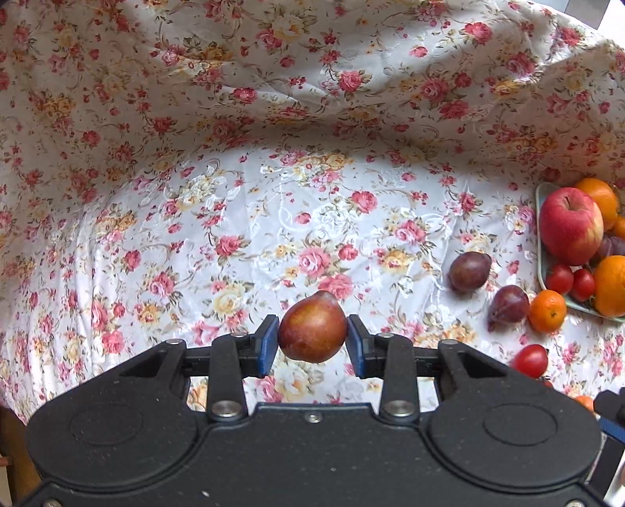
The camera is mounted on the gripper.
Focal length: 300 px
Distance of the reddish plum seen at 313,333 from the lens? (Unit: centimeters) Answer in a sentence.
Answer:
The camera sees the reddish plum seen at 313,333 at a depth of 12.4cm.
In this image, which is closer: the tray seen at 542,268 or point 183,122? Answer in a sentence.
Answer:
Of the tray seen at 542,268 and point 183,122, the shallower in depth is the tray seen at 542,268.
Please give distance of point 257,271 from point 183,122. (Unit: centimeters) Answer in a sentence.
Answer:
The segment joining point 257,271 and point 183,122 has a length of 21.1cm.
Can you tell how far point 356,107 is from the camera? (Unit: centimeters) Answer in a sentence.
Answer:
Point 356,107 has a depth from the camera of 27.0cm.
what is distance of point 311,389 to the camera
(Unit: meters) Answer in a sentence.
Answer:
The range from the camera to point 311,389 is 0.219m.
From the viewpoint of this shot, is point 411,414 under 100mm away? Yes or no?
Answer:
Yes.
